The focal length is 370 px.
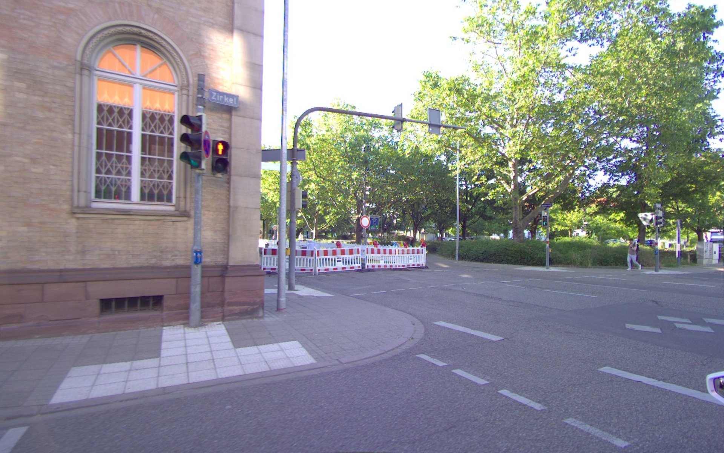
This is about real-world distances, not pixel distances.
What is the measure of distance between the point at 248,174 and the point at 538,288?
883cm

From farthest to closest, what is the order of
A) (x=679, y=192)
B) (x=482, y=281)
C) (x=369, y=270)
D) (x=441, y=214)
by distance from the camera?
(x=441, y=214) > (x=679, y=192) > (x=369, y=270) > (x=482, y=281)

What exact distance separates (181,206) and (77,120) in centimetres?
180

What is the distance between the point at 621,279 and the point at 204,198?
14837 mm

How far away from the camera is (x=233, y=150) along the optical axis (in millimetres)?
6561

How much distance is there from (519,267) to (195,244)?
58.8 ft

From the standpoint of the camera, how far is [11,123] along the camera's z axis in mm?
5075

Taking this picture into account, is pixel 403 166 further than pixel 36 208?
Yes

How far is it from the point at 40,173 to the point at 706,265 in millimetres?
28762

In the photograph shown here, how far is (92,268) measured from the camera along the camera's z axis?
552 centimetres

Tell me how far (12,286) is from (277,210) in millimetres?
4025

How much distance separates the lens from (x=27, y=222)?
515 cm

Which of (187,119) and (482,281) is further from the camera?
(482,281)

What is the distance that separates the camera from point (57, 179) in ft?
17.5

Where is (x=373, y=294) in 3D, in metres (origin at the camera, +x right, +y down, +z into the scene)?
(0.23, 1.66, 9.83)

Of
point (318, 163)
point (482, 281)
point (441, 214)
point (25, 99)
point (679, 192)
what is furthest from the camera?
point (441, 214)

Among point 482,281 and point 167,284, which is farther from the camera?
point 482,281

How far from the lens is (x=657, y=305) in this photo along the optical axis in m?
8.47

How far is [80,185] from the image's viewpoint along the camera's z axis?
17.9 ft

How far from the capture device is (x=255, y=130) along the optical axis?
6763mm

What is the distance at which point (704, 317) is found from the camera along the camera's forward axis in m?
7.18

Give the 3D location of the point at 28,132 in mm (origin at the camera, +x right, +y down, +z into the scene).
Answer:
(-4682, -1290, 5176)

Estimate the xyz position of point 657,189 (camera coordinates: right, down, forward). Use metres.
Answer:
(21.44, -2.79, 27.22)
